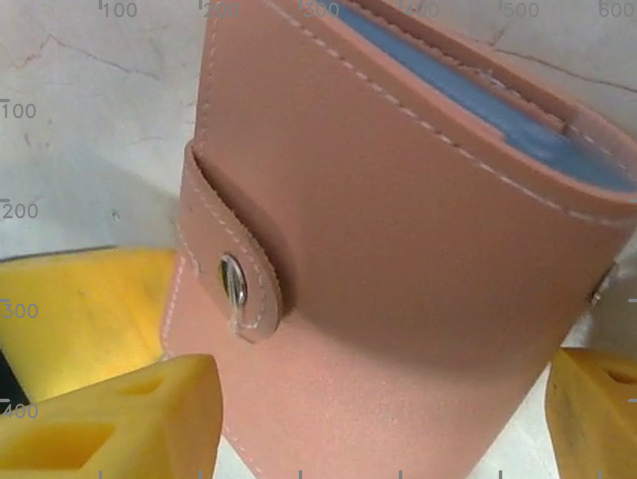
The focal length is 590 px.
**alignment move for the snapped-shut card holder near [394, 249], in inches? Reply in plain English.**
0.1 in right and 0.9 in up in the end effector's frame.

